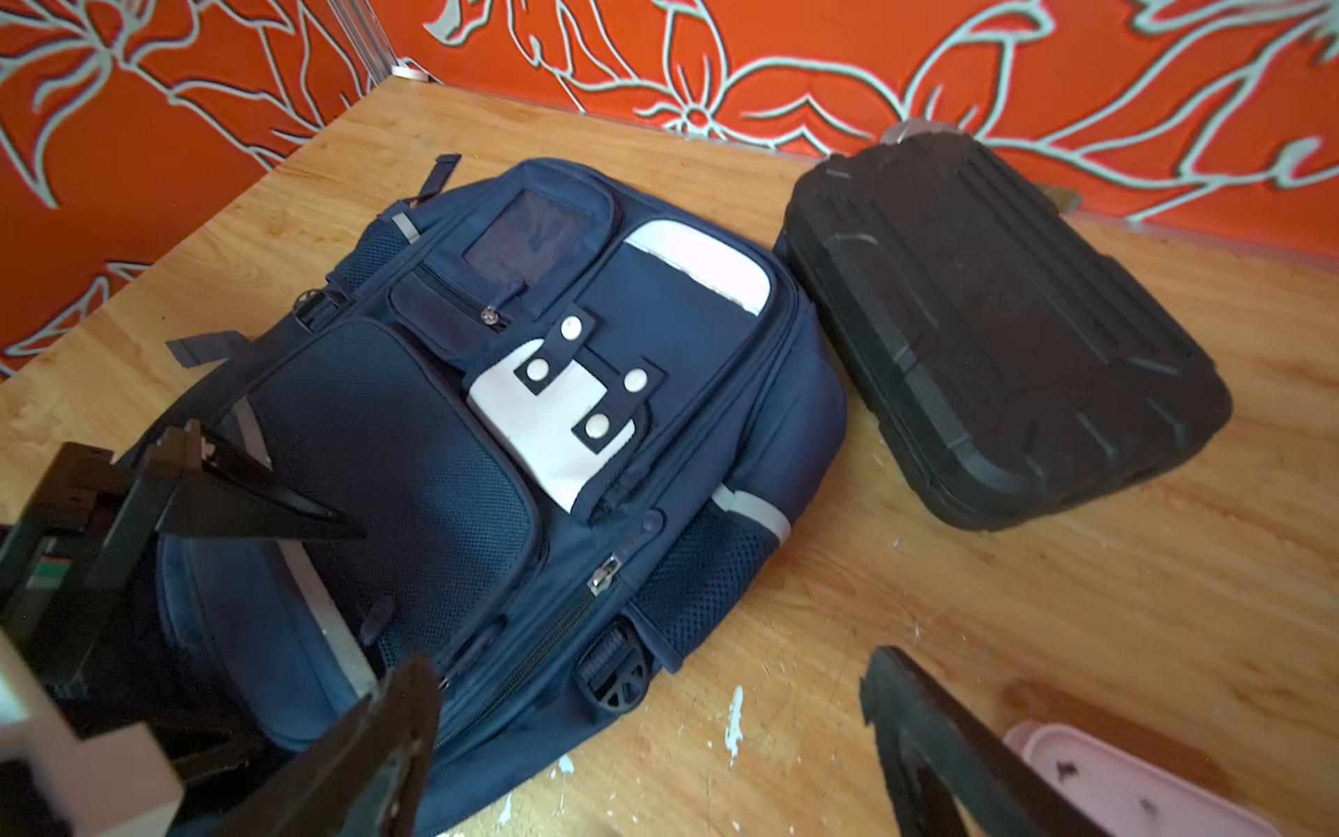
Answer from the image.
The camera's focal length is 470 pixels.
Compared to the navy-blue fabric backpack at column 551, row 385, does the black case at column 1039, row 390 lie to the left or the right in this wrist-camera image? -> Right
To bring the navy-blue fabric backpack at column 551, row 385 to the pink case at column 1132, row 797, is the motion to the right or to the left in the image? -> Right
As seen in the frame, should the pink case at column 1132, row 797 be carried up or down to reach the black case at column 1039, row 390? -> Up
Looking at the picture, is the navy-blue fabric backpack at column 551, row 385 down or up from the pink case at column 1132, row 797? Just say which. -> Up
